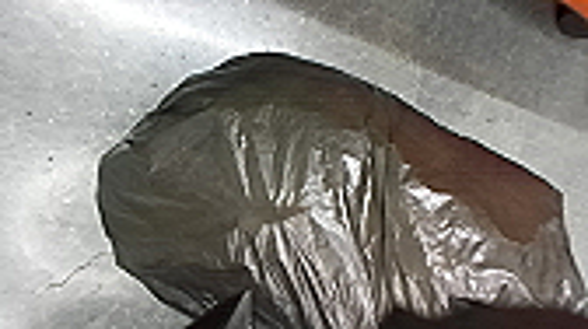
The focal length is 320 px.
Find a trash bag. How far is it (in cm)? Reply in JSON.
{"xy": [288, 194], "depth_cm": 17.9}
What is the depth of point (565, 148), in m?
0.698
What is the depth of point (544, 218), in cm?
20.7
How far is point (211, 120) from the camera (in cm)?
19.2
